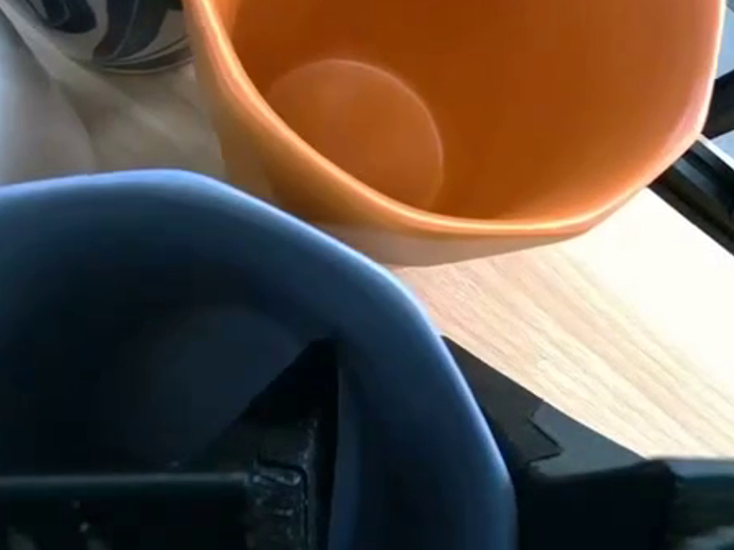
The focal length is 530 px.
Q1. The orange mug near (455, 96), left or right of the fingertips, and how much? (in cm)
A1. 2.5 centimeters right, more or less.

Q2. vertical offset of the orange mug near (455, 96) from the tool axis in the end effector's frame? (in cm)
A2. Shift 4.9 centimeters up.

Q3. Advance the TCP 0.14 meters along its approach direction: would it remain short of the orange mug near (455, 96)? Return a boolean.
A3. false

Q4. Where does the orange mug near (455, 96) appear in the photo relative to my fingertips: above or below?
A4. The orange mug near (455, 96) appears above the fingertips in the photo.

